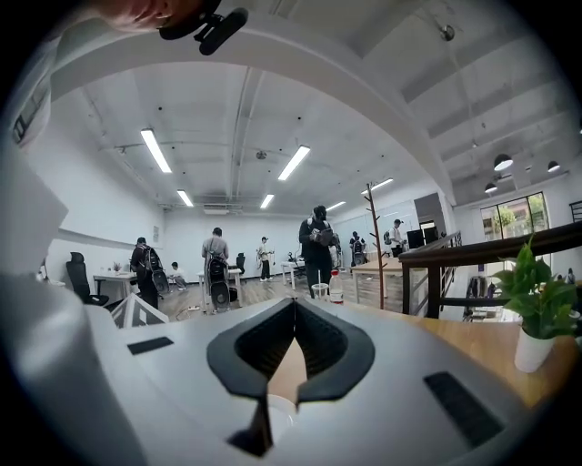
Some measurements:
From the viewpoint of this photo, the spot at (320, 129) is 104.1 in away.
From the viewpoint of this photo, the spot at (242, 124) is 83.7 in away.
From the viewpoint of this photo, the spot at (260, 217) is 231.2 in away.
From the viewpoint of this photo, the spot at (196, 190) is 161.7 in away.
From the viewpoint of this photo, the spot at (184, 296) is 120.0 in away.
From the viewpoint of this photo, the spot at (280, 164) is 149.7 in away.
